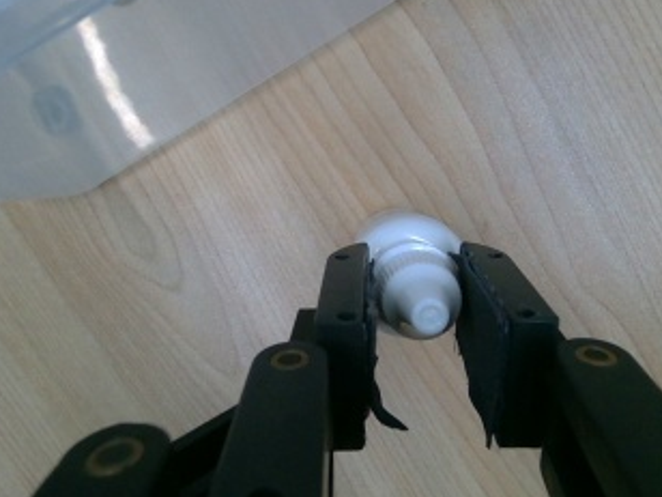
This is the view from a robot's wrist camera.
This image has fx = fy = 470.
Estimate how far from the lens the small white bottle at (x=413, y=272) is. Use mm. 94
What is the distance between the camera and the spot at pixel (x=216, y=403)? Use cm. 17.4
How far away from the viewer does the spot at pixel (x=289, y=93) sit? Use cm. 15.7
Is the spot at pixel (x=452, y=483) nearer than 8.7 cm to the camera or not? no
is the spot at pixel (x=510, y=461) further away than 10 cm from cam yes
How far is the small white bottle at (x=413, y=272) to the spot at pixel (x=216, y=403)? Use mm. 112
